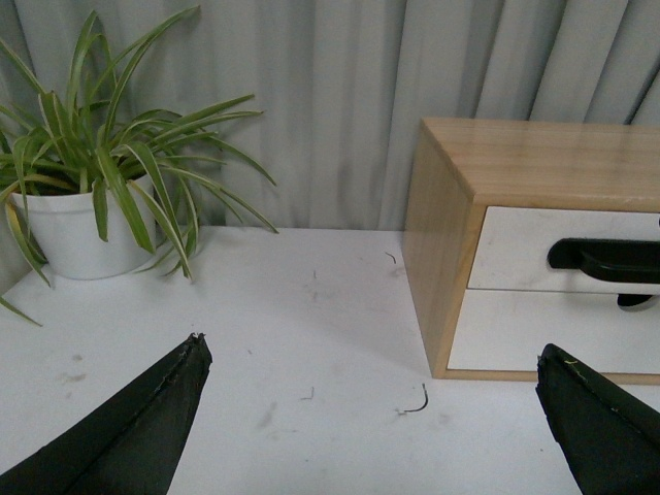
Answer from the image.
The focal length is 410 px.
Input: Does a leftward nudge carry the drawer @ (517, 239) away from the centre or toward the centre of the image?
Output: toward the centre
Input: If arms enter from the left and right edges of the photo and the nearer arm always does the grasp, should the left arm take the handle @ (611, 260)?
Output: no
